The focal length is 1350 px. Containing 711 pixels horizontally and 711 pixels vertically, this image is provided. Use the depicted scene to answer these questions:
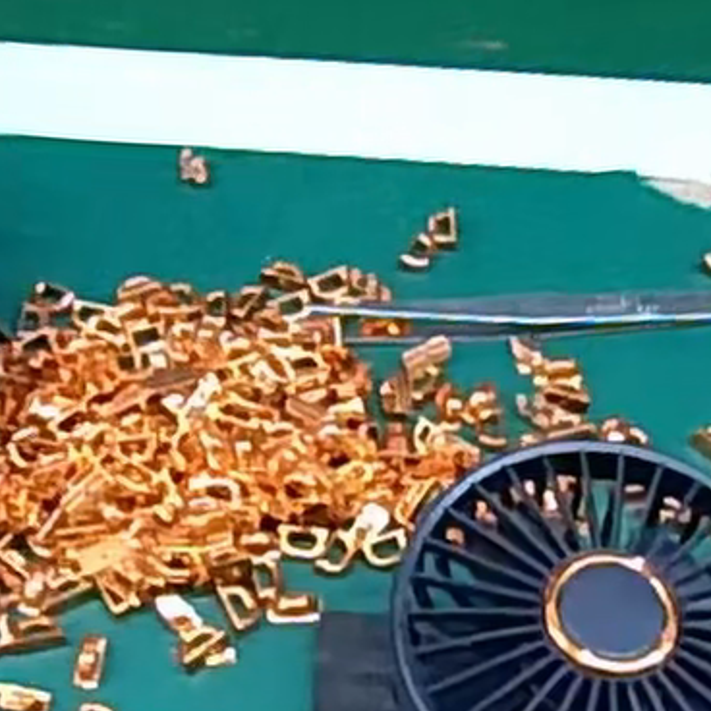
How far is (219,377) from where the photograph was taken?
359 mm

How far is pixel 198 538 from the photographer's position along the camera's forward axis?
0.34 metres

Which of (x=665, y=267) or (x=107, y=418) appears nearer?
(x=107, y=418)

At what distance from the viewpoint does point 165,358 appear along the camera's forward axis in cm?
36.5

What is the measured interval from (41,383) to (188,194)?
3.42 inches

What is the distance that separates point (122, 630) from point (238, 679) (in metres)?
0.03

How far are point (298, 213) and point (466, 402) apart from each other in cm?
8.8

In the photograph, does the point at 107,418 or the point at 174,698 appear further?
the point at 107,418

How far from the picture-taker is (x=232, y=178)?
16.52 inches

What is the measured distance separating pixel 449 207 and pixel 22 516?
0.512 feet

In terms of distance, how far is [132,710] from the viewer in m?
0.32

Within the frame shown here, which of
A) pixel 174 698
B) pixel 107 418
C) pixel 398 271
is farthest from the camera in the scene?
pixel 398 271

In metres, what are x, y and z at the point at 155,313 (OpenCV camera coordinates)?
(-0.056, -0.012, 0.379)

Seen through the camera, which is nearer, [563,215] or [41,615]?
[41,615]

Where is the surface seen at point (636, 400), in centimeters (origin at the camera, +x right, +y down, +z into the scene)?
(7.6, 1.3, 37.1)

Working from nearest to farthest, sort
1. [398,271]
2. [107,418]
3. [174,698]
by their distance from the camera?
[174,698] → [107,418] → [398,271]

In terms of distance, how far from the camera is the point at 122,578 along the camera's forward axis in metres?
0.33

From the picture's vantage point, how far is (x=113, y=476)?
0.34 meters

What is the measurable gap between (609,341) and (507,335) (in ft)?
0.10

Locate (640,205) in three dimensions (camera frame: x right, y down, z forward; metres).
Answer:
(0.086, -0.045, 0.413)

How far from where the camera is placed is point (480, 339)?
1.243 ft

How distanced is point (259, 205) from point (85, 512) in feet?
0.41

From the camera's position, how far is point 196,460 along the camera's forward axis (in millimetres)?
344
